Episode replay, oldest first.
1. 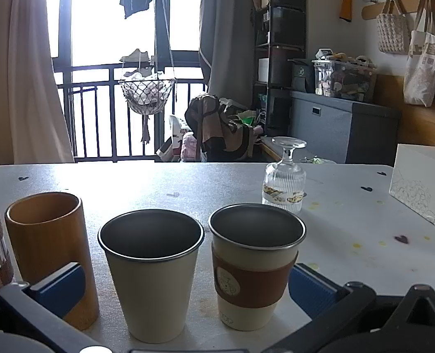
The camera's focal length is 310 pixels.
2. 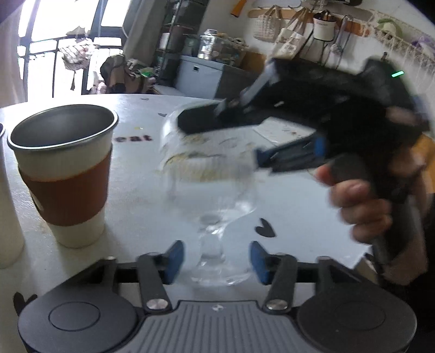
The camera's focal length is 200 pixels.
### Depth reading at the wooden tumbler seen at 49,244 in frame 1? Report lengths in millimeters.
roughly 204 mm

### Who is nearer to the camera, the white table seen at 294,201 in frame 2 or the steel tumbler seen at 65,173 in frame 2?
the steel tumbler

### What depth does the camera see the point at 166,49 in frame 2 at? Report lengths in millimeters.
roughly 1471 mm

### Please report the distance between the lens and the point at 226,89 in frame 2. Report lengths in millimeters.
roughly 1289 mm

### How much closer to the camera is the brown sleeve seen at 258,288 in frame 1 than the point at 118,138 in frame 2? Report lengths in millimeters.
60 mm

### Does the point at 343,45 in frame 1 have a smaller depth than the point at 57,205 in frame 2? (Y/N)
N

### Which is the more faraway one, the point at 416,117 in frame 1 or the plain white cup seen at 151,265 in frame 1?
the point at 416,117 in frame 1

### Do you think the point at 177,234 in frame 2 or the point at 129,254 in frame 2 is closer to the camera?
the point at 129,254 in frame 2

